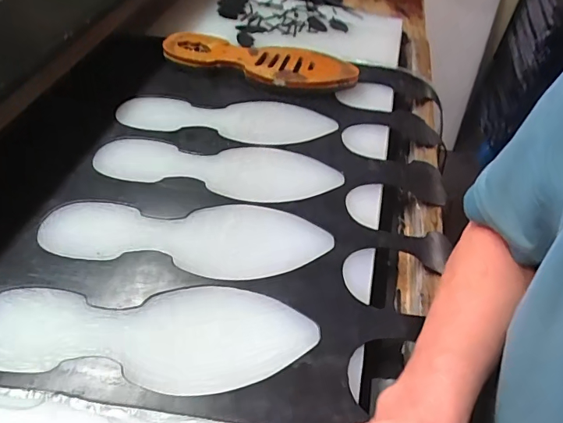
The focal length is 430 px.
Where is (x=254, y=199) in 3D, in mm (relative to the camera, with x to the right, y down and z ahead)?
(-30, -13, 480)

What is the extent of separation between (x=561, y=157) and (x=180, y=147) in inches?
15.62

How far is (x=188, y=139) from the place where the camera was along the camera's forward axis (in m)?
0.551

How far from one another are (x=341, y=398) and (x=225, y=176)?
267 millimetres

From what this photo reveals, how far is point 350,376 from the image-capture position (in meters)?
0.357

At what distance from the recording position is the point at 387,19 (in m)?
0.884

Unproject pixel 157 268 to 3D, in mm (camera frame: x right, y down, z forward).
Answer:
(-118, 54, 411)

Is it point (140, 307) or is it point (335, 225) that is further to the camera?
point (335, 225)

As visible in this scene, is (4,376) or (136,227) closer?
(4,376)

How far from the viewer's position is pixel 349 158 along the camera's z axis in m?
0.547

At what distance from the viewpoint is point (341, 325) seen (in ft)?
1.264

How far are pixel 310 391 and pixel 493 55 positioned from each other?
1.974 m

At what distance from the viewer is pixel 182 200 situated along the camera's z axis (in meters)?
0.469

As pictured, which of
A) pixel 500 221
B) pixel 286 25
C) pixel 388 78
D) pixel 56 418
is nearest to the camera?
pixel 56 418

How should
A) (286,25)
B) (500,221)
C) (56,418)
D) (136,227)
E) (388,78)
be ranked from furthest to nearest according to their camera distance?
1. (286,25)
2. (388,78)
3. (136,227)
4. (500,221)
5. (56,418)

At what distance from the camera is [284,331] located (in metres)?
0.378

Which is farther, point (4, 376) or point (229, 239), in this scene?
point (229, 239)

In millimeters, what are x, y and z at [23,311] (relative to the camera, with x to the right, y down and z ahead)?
(-223, 86, 374)

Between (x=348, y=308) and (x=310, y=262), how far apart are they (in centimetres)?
6.2

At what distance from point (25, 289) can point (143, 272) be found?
102 millimetres

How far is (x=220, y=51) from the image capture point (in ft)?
2.113

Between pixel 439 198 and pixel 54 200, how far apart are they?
479 mm

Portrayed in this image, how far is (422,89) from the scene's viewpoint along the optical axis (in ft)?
2.337
